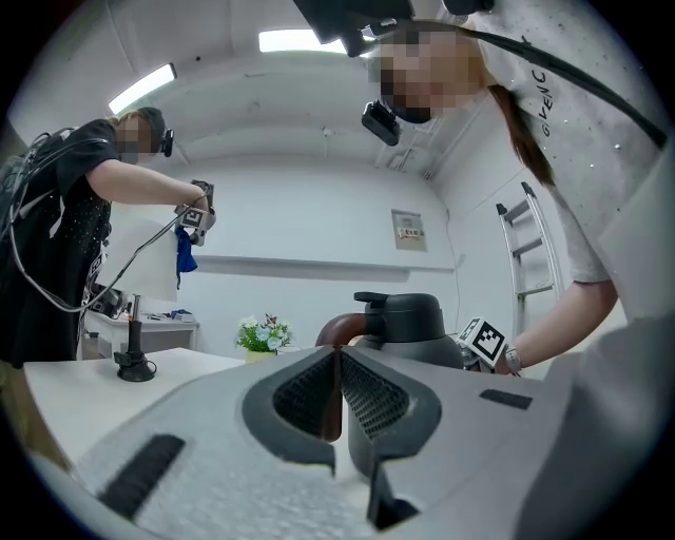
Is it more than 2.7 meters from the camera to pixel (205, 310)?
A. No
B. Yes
A
